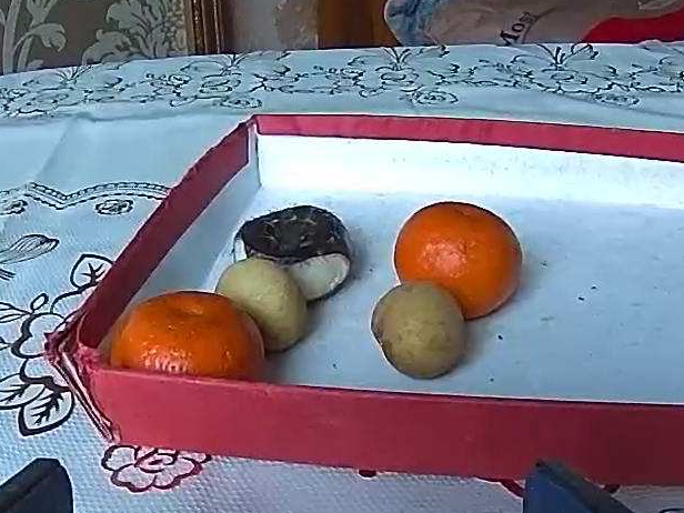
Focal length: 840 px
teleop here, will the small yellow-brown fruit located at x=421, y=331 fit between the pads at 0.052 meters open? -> yes
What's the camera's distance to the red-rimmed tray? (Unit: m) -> 0.256 meters
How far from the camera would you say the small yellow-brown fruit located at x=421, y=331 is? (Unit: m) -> 0.241 meters
